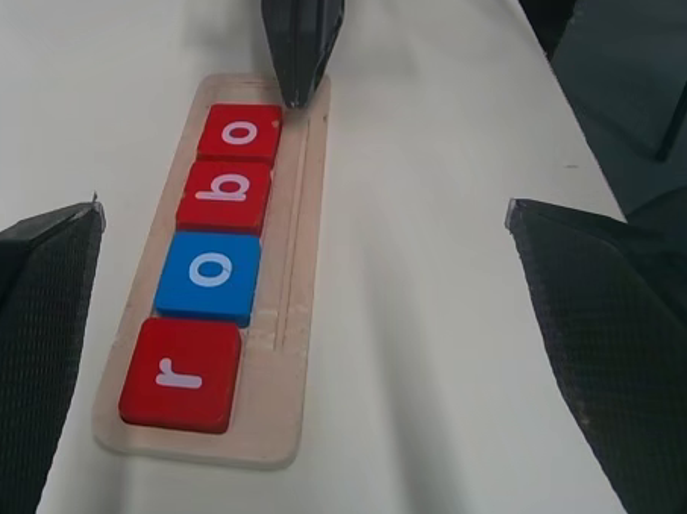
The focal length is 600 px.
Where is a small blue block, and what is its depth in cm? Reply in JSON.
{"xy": [207, 282], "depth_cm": 18.9}
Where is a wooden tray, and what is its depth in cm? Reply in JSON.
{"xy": [261, 438], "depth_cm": 15.9}
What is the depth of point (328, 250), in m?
0.206
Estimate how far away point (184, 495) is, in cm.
15.6
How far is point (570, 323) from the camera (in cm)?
8.5
